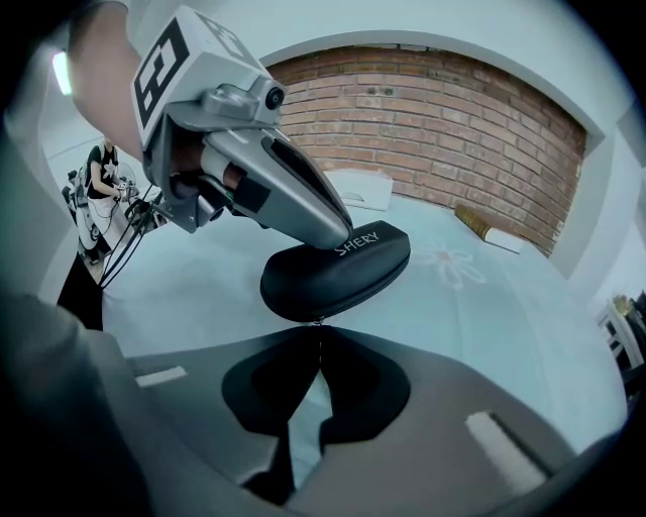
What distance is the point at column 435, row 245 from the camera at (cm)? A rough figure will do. Roughly 26 centimeters.
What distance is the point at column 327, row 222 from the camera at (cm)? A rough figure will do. Roughly 10 centimeters.
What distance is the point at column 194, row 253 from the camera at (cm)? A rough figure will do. Roughly 21 centimeters.
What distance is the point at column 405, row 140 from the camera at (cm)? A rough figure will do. Roughly 52 centimeters.
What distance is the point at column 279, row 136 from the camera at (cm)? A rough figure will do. Roughly 11 centimeters.
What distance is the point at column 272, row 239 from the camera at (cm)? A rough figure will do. Roughly 25 centimeters.
